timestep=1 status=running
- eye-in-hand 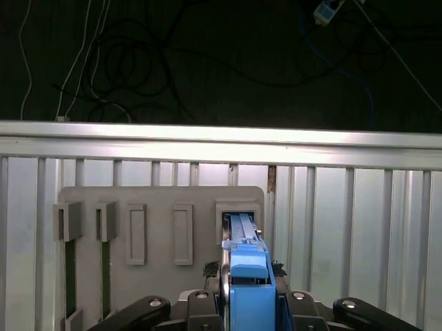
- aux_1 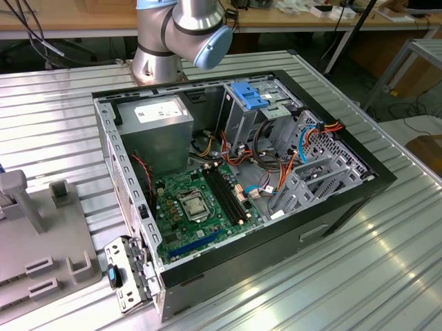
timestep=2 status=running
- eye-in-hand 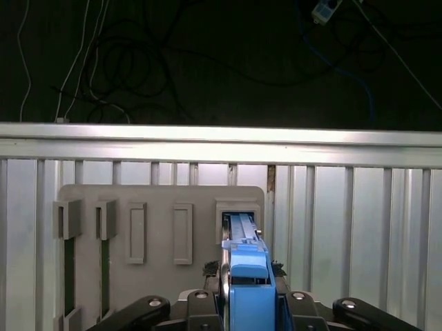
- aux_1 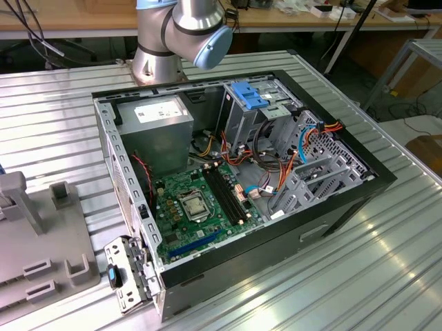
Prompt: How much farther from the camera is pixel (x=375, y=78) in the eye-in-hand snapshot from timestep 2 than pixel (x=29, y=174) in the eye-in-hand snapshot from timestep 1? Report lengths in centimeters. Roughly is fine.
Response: 82 centimetres

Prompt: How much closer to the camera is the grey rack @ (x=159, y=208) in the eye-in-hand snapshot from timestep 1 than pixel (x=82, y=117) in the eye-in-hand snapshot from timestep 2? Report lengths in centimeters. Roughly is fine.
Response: 85 centimetres

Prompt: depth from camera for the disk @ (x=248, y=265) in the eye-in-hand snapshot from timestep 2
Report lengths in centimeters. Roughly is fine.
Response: 12 centimetres

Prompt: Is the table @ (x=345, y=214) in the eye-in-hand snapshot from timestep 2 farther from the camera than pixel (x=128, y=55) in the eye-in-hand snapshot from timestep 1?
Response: no

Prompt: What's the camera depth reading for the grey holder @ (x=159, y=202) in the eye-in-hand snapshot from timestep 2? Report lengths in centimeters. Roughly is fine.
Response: 27 centimetres

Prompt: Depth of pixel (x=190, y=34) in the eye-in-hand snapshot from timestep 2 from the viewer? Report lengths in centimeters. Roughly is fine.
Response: 110 centimetres

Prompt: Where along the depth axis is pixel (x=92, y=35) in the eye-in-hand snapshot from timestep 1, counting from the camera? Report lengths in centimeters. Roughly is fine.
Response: 112 centimetres

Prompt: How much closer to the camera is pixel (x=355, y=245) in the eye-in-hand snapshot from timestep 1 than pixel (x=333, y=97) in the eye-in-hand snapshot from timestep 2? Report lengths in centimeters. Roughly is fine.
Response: 83 centimetres

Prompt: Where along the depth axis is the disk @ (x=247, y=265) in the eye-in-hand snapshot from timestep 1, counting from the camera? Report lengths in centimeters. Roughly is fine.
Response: 12 centimetres

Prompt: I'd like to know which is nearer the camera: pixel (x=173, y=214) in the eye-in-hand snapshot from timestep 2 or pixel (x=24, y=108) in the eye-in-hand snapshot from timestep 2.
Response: pixel (x=173, y=214) in the eye-in-hand snapshot from timestep 2

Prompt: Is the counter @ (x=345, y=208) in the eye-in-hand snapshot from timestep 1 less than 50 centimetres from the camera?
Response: yes

